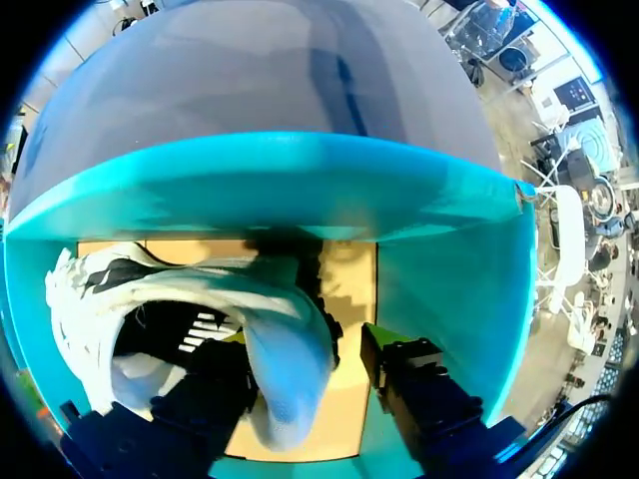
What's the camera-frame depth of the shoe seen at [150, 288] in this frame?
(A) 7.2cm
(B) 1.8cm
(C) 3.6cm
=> A
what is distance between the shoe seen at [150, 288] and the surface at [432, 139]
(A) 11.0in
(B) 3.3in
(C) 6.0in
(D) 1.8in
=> A
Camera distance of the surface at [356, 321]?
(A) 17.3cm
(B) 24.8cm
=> A
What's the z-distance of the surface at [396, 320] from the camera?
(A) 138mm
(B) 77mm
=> A
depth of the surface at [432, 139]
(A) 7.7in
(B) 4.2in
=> A
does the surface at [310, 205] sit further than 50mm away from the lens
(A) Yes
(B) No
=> A
